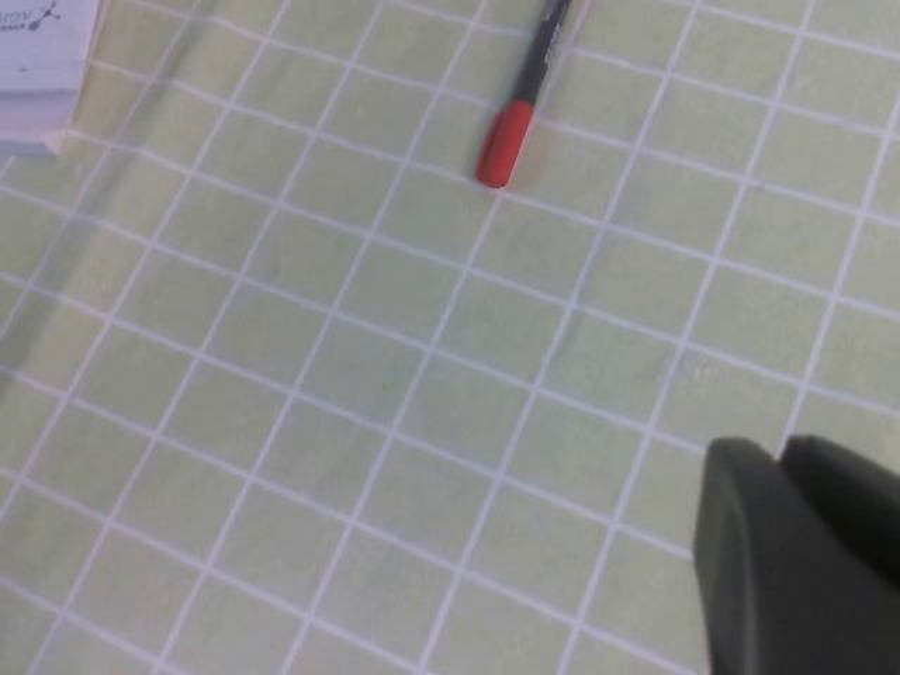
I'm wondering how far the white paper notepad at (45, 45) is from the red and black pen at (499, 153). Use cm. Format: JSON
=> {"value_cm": 23.6}
